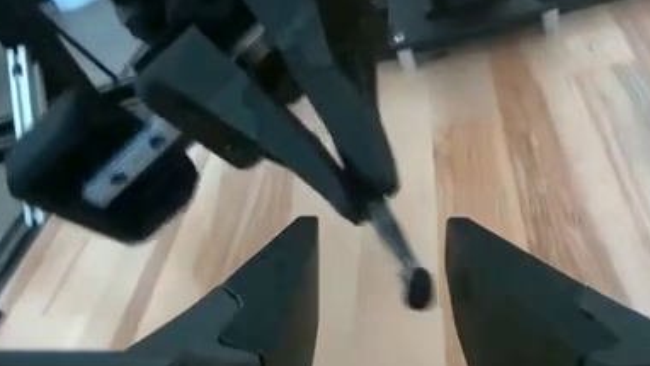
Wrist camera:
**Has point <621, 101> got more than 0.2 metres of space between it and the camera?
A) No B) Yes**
B

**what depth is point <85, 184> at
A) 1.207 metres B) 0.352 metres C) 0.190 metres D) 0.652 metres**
C

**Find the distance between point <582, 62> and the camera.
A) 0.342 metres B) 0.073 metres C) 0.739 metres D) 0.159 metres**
A

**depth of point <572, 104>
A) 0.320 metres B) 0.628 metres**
A

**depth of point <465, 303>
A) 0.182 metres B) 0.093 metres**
B

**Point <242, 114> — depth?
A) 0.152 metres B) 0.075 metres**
A

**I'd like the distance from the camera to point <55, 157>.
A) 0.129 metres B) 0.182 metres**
B

